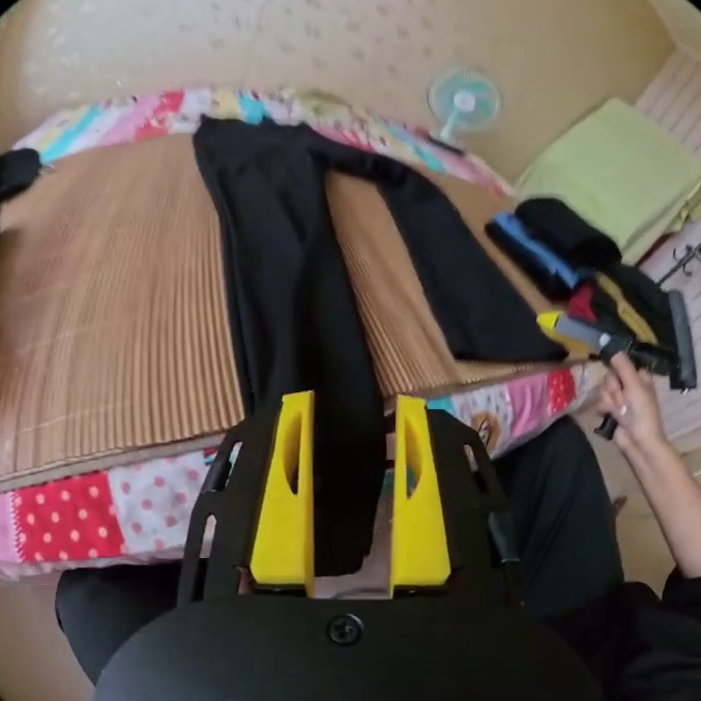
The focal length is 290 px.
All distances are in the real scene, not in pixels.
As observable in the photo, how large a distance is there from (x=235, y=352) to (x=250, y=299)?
55mm

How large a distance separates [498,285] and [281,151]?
0.456m

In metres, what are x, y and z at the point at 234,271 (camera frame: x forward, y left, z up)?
(0.293, 0.121, 0.085)

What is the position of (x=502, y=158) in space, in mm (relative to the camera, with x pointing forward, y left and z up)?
(1576, -971, 1313)

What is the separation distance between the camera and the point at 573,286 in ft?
1.784

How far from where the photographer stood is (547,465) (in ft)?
1.166

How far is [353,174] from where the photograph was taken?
568 mm

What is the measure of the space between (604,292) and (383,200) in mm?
550

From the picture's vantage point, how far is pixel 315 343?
272 mm

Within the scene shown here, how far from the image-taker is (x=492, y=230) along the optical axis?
62.7cm

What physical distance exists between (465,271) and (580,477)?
373 mm

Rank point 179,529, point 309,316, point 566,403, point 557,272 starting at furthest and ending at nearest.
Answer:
point 557,272, point 566,403, point 309,316, point 179,529

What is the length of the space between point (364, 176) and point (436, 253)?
260 mm

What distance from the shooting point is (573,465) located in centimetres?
33.5

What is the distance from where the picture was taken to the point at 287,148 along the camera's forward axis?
0.486 meters

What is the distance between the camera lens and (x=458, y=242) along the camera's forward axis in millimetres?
507

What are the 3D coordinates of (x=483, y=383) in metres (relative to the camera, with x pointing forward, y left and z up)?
(0.342, -0.167, -0.038)

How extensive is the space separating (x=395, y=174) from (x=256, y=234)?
42.4cm

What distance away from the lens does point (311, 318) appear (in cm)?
28.6

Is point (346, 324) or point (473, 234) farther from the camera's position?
point (473, 234)

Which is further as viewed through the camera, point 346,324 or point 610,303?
point 610,303

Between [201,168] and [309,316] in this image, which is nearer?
[309,316]

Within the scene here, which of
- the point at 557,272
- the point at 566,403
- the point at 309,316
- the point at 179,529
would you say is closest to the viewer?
the point at 179,529
